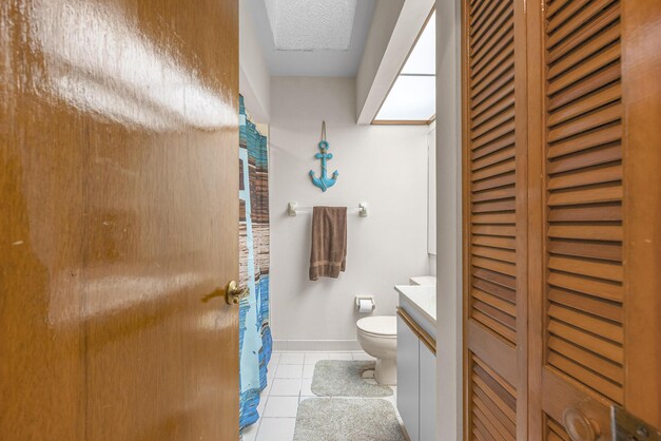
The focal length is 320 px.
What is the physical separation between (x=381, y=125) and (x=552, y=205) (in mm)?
2519

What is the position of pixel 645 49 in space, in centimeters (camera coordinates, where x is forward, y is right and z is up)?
(37, 37, 20)

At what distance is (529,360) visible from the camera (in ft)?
1.92

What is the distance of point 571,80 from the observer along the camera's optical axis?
0.49m

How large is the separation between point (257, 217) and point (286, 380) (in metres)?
1.23

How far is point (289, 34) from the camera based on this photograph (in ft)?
7.07

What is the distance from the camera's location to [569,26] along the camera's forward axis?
0.50 meters

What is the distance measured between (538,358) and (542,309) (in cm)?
9

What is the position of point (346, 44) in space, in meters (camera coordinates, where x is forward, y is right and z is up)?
(2.29, 0.12, 1.27)

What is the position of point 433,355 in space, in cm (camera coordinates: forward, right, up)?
(120, 39, -51)

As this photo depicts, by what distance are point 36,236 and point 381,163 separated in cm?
272

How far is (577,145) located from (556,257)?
18 cm

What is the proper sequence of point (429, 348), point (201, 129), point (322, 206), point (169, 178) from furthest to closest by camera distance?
point (322, 206), point (429, 348), point (201, 129), point (169, 178)

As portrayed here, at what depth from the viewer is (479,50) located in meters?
0.79

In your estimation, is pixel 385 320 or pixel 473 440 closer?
pixel 473 440

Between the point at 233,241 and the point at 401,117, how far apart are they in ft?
7.52

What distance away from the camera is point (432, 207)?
2781 millimetres

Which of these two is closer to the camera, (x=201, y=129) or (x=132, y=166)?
(x=132, y=166)

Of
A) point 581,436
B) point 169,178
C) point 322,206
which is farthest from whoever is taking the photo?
point 322,206

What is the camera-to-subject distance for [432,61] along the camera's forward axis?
6.39 feet

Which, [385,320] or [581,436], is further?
[385,320]

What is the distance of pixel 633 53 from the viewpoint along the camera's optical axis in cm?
39

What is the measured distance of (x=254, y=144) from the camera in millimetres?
2196
